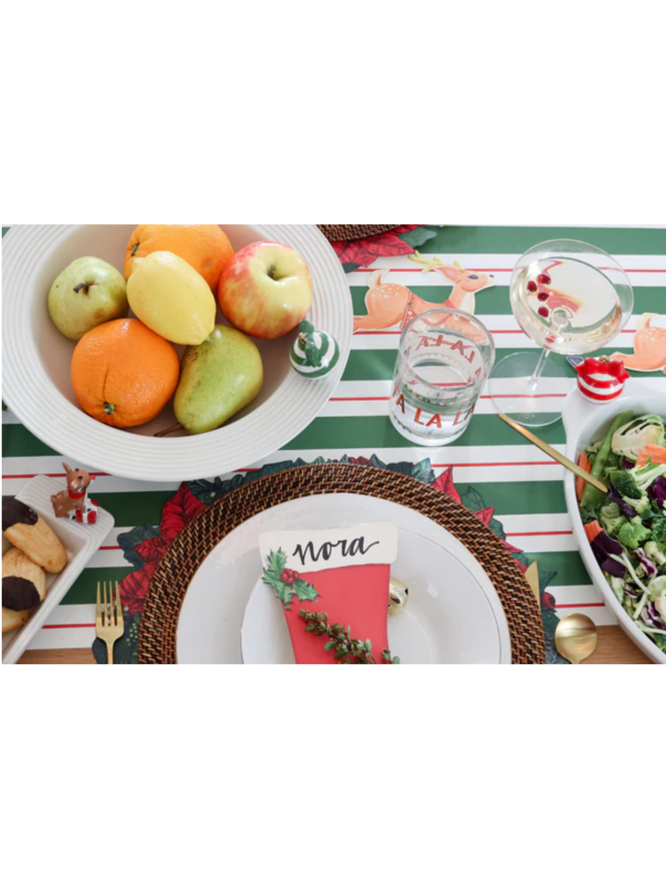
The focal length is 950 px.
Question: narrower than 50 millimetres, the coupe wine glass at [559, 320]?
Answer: No.

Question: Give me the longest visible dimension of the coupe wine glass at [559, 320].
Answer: 165 millimetres.

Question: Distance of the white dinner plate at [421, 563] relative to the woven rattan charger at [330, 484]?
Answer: 100 millimetres.

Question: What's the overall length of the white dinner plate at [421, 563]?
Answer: 243 millimetres.

